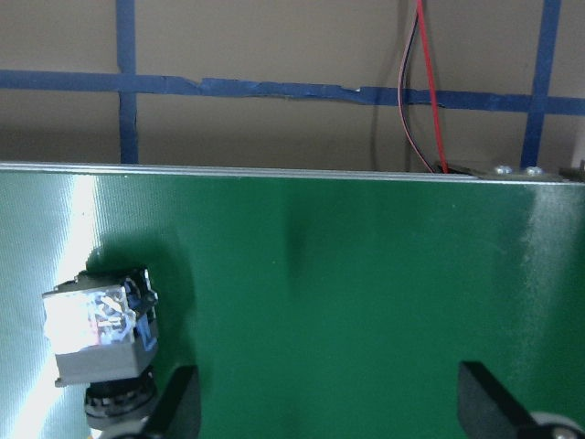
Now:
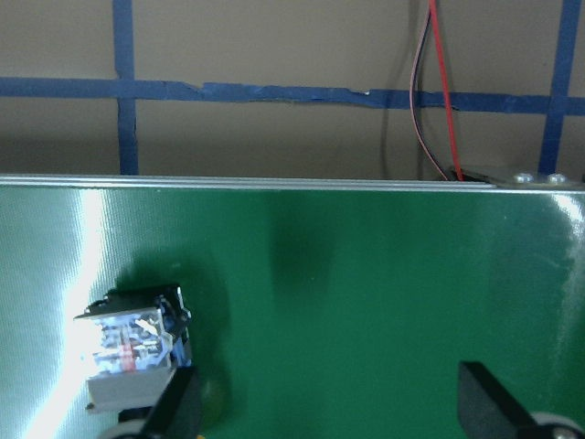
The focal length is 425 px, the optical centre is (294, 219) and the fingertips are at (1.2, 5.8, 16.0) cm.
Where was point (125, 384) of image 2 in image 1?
[91, 358]
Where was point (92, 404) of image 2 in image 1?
[60, 378]
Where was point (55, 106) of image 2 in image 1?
[58, 98]
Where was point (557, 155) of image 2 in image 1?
[537, 151]
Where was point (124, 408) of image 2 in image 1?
[91, 381]
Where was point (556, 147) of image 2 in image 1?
[537, 144]
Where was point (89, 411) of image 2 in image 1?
[57, 384]
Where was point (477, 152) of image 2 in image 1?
[462, 147]
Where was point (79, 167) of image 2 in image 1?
[76, 157]
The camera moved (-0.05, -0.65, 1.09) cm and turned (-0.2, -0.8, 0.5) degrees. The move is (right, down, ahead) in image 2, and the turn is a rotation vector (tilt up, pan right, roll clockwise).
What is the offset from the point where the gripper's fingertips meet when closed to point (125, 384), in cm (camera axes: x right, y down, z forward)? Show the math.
Same point in image 1: (91, 358)
Lens distortion: small
Without the rotation = (91, 358) rotated by (0.2, 0.8, -0.5) degrees = (100, 357)
Parallax in y = 357 - 384 = -27 px
Pixels from centre = 357 - 219 = 138 px
Depth = (focal length * move down - pixels from centre * move ahead) / parallax = (425 * (-0.65) - 138 * 1.09) / (-27) = (-276.25 - 150.42) / (-27) = -426.67 / (-27) = 15.8 cm
Right of the camera = (x - centre x) * depth / focal length = (125 - 294) * 15.8 / 425 = -6.3 cm
Down from the camera = (y - centre y) * depth / focal length = (384 - 219) * 15.8 / 425 = 6.1 cm
From the fingertips = (right, down, depth) - fingertips = (-6.3, 6.1, 15.8) - (1.2, 5.8, 16.0) = (-7.5, 0.3, -0.2) cm
Between the fingers? no
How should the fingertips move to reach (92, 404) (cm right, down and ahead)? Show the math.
Same point in image 1: (60, 378)
Lens distortion: small
Without the rotation = (60, 378) rotated by (0.2, 0.8, -0.5) degrees = (69, 377)
Parallax in y = 377 - 404 = -27 px
Pixels from centre = 377 - 219 = 158 px
Depth = (focal length * move down - pixels from centre * move ahead) / parallax = (425 * (-0.65) - 158 * 1.09) / (-27) = (-276.25 - 172.22) / (-27) = -448.47 / (-27) = 16.6 cm
Right of the camera = (x - centre x) * depth / focal length = (92 - 294) * 16.6 / 425 = -7.9 cm
Down from the camera = (y - centre y) * depth / focal length = (404 - 219) * 16.6 / 425 = 7.2 cm
From the fingertips = (right, down, depth) - fingertips = (-7.9, 7.2, 16.6) - (1.2, 5.8, 16.0) = (-9.1, 1.4, 0.6) cm
Between the fingers? no
